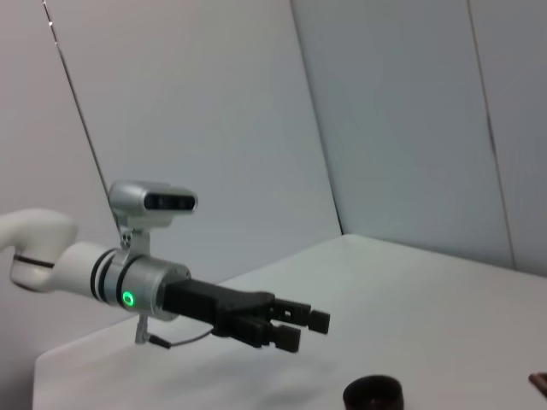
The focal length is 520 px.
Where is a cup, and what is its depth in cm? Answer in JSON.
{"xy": [372, 394], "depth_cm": 44.9}
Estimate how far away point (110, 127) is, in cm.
83.2
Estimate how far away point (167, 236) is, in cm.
88.8
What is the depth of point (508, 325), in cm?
54.9
